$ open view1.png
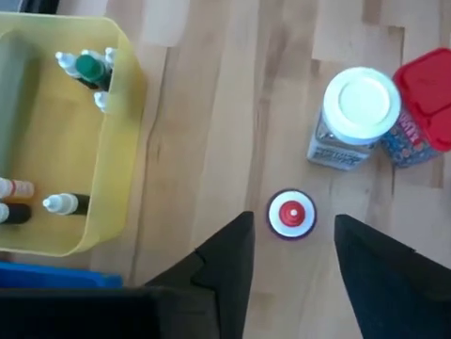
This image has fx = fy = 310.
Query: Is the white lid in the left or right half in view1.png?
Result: right
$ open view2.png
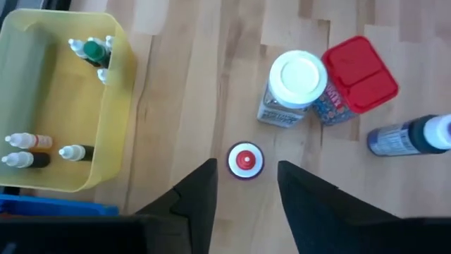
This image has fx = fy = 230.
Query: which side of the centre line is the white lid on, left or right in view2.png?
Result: right
